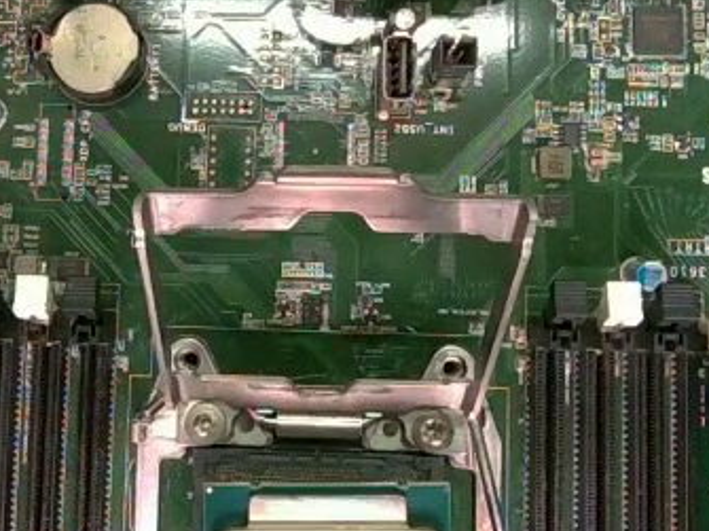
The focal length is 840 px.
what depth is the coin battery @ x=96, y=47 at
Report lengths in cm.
17.3
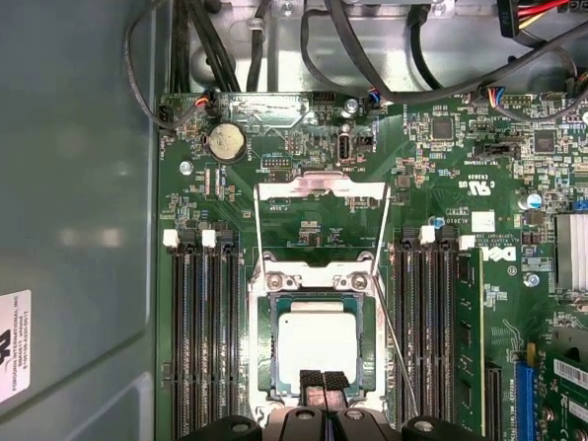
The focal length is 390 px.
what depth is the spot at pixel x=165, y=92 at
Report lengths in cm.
23.5
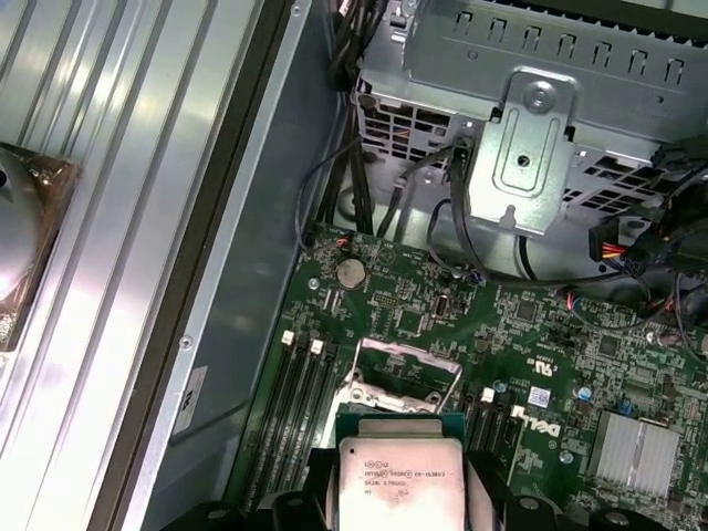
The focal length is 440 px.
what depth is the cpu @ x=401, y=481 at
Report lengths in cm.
14.7
